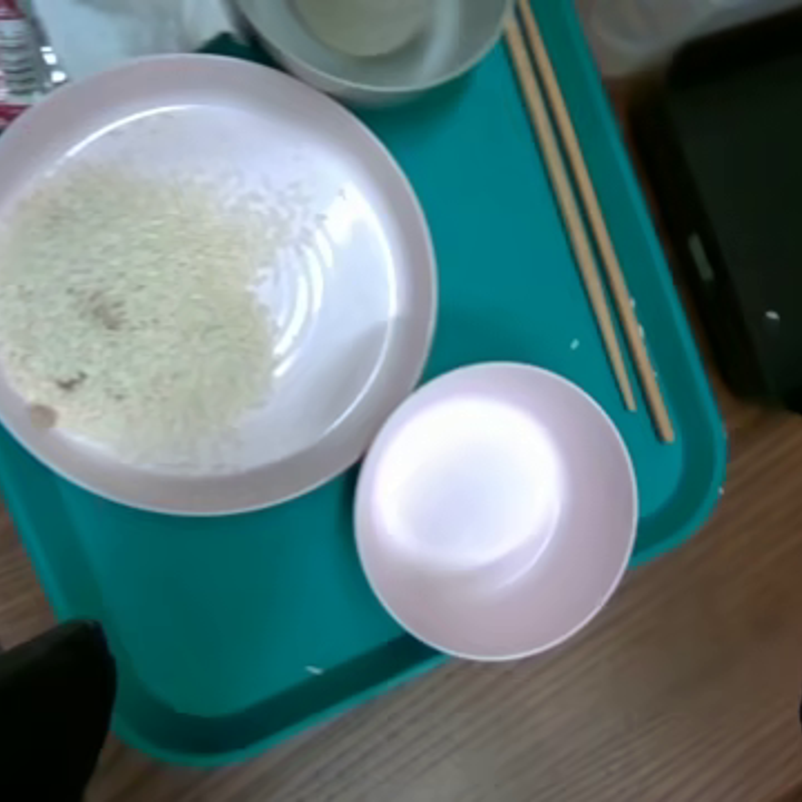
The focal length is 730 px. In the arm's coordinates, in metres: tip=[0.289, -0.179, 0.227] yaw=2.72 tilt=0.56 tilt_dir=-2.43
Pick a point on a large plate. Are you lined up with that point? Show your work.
Large plate: pixel (192, 279)
Where the gripper would land: (321, 501)
Error right in the picture ≈ -0.056 m
Error up in the picture ≈ 0.093 m
Picture right, in the arm's axes = (cos(yaw), sin(yaw)) = (cos(2.72), sin(2.72)) = (-0.912, 0.409)
Picture up, in the arm's axes = (-sin(yaw), cos(yaw)) = (-0.409, -0.912)
Move = error right · picture right + error up · picture up = -0.056 · (-0.912, 0.409) + 0.093 · (-0.409, -0.912) = (0.013, -0.108) m
Goal = tip + move = (0.289, -0.179) + (0.013, -0.108) = (0.302, -0.287) m
Distance to move = √(0.013² + (-0.108)²) = 0.109 m
Lined up (within 0.02 m)? 0.109 ≥ 0.02, so no
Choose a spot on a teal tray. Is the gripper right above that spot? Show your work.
Teal tray: pixel (482, 243)
Where the gripper would land: (321, 501)
Error right in the picture ≈ 0.071 m
Error up in the picture ≈ 0.121 m
Picture right, in the arm's axes = (cos(yaw), sin(yaw)) = (cos(2.72), sin(2.72)) = (-0.912, 0.409)
Picture up, in the arm's axes = (-sin(yaw), cos(yaw)) = (-0.409, -0.912)
Move = error right · picture right + error up · picture up = 0.071 · (-0.912, 0.409) + 0.121 · (-0.409, -0.912) = (-0.114, -0.081) m
Goal = tip + move = (0.289, -0.179) + (-0.114, -0.081) = (0.175, -0.260) m
Distance to move = √((-0.114)² + (-0.081)²) = 0.140 m
Lined up (within 0.02 m)? 0.140 ≥ 0.02, so no
